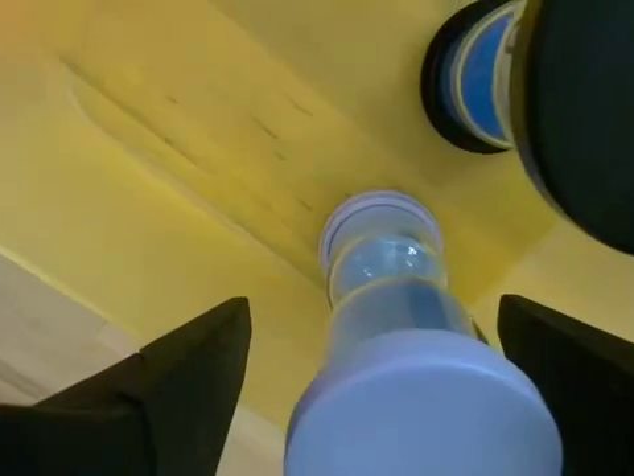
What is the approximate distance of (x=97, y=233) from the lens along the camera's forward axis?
16.6cm

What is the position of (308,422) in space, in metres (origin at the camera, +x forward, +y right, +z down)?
(0.059, -0.001, 0.025)

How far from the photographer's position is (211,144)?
0.499 ft

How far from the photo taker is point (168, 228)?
0.164 meters

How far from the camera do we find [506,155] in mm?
146

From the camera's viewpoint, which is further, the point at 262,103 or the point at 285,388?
the point at 285,388

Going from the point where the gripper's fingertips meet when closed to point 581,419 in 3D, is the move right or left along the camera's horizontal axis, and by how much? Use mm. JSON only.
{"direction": "right", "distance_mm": 31}

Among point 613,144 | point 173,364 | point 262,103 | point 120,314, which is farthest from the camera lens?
point 120,314

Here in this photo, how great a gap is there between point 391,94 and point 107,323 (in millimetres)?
143

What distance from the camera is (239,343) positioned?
9.8cm

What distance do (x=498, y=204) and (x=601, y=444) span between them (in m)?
0.098

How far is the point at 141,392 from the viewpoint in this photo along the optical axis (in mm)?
62

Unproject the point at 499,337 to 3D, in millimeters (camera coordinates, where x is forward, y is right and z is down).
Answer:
(105, 46, 25)

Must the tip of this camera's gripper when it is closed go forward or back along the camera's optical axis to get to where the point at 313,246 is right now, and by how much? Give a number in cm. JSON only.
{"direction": "forward", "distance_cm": 5.4}

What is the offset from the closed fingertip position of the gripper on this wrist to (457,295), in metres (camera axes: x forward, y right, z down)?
(0.057, 0.039, 0.004)

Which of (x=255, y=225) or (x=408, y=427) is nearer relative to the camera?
(x=408, y=427)

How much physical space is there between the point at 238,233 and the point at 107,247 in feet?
0.168

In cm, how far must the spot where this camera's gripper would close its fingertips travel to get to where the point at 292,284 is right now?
6.6

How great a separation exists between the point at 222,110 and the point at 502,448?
129mm

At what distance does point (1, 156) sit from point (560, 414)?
189 mm

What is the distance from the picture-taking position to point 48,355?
18.6 centimetres

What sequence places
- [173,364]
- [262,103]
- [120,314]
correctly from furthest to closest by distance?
[120,314] > [262,103] > [173,364]

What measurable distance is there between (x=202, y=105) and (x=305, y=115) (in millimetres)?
35

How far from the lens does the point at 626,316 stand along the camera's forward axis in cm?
16.5

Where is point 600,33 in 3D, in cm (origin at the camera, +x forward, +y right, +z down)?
(4.4, 3.0, -2.2)

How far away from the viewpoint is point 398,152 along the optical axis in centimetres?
14.9
